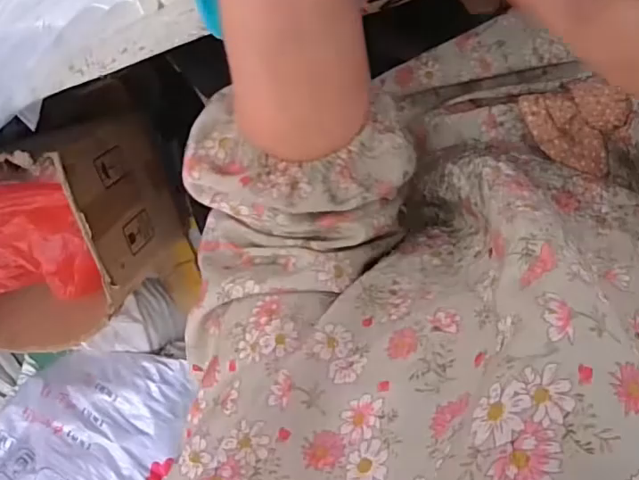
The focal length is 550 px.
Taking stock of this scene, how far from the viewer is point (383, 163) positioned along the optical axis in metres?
0.266

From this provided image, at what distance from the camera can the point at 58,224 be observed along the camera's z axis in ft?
2.154

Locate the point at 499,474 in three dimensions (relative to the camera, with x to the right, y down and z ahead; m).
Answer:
(0.046, 0.064, 0.132)

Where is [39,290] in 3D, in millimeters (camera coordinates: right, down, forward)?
(-427, 84, 750)

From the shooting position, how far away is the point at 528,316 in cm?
16.7

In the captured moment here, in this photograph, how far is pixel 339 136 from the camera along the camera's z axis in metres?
0.253

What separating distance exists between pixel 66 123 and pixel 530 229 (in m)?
0.690

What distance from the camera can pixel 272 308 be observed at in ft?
0.912

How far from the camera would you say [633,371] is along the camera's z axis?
14.4 cm

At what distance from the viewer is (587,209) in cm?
25.0

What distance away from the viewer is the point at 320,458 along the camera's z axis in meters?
0.209

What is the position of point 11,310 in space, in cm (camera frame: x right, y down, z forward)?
(-51.2, 12.7, 79.7)

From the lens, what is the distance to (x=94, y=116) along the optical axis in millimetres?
694

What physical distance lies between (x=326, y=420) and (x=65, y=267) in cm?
55.0
